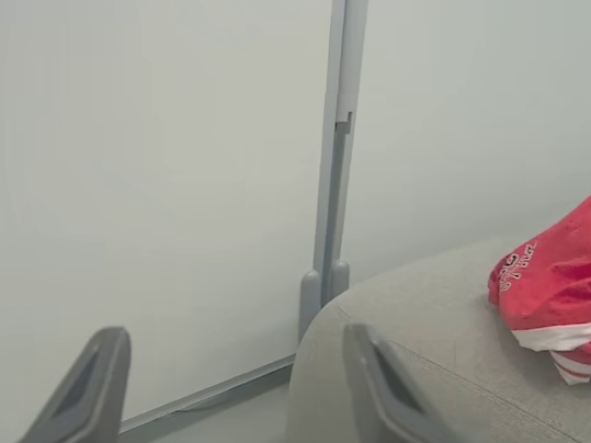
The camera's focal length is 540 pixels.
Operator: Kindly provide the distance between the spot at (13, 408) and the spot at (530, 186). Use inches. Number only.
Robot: 49.0
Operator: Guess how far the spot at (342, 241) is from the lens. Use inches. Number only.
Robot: 39.1
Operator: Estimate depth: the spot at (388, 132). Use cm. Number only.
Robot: 99.0
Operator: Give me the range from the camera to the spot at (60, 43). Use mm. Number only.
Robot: 591
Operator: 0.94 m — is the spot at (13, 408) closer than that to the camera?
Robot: Yes
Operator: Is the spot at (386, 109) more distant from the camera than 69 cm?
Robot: Yes
